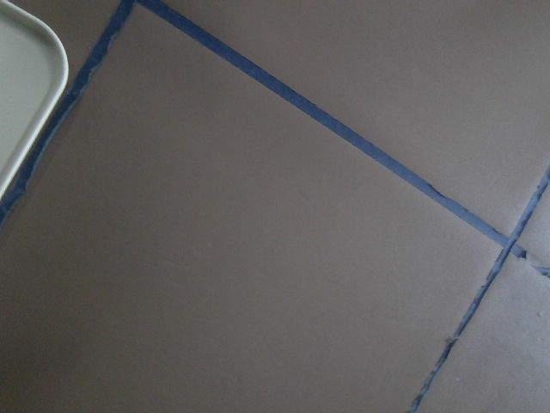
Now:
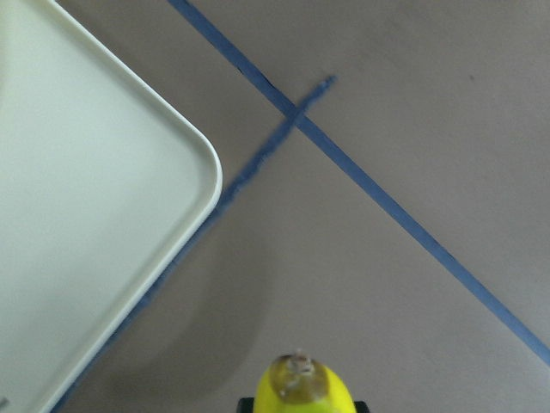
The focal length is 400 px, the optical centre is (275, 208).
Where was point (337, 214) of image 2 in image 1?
[226, 105]
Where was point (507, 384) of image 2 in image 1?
[417, 229]
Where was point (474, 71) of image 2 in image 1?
out of view
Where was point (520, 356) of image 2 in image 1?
[423, 202]
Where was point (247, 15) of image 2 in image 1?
out of view
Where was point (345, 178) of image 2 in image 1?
[225, 69]
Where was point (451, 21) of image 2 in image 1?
out of view
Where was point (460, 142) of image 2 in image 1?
[324, 15]
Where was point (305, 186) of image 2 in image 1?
[189, 83]
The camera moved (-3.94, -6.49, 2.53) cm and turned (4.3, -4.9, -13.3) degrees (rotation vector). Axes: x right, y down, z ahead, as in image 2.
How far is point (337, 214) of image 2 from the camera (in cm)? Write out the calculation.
Same point in image 1: (226, 105)
Lens distortion: small
Corrected for the turn = (226, 105) rotated by (-4.3, 4.9, 13.3) degrees = (282, 132)
Disparity in y = 132 - 214 = -82 px
Pixels from centre = 132 - 208 = -76 px
Depth = (focal length · move down - pixels from centre · move ahead) / disparity = (400 · (-6.49) - (-76) · 2.53) / (-82) = (-2596 - (-192.28)) / (-82) = -2403.72 / (-82) = 29.3 cm
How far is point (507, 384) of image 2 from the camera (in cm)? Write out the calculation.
Same point in image 1: (417, 229)
Lens distortion: small
Corrected for the turn = (417, 229) rotated by (-4.3, 4.9, 13.3) degrees = (445, 298)
Disparity in y = 298 - 384 = -86 px
Pixels from centre = 298 - 208 = 90 px
Depth = (focal length · move down - pixels from centre · move ahead) / disparity = (400 · (-6.49) - 90 · 2.53) / (-86) = (-2596 - 227.7) / (-86) = -2823.7 / (-86) = 32.8 cm
